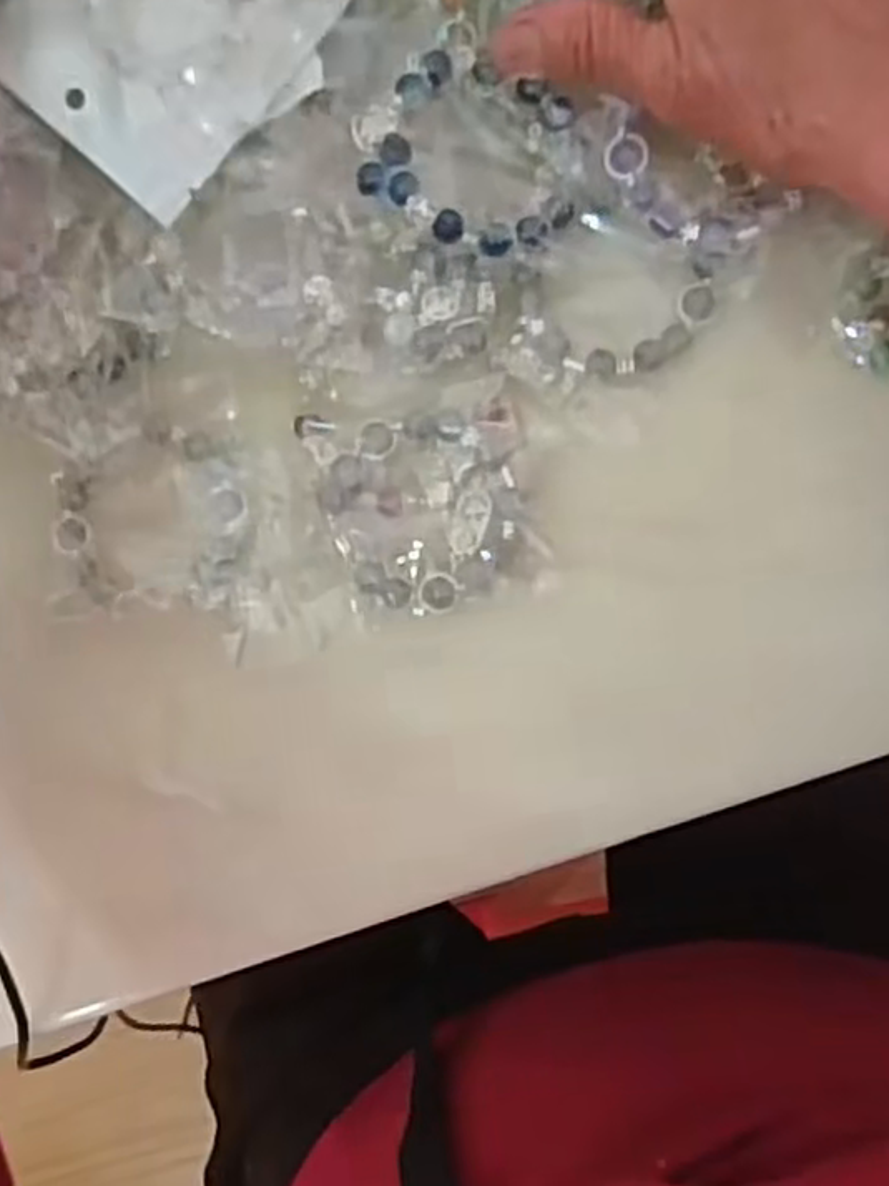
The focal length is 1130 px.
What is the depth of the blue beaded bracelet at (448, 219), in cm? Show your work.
Edge pixels: (357, 125), (572, 125)
Real span ≈ 6.4 cm
Span in the image = 572 - 357 = 215 px
Depth = focal length × real span / span in the image = 1130 × 6.4 / 215 = 33.6 cm
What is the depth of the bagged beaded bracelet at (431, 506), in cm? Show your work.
Edge pixels: (297, 417), (528, 571)
Real span ≈ 8.5 cm
Span in the image = √((528 - 297)² + (571 - 417)²) = 278 px
Depth = focal length × real span / span in the image = 1130 × 8.5 / 278 = 34.6 cm
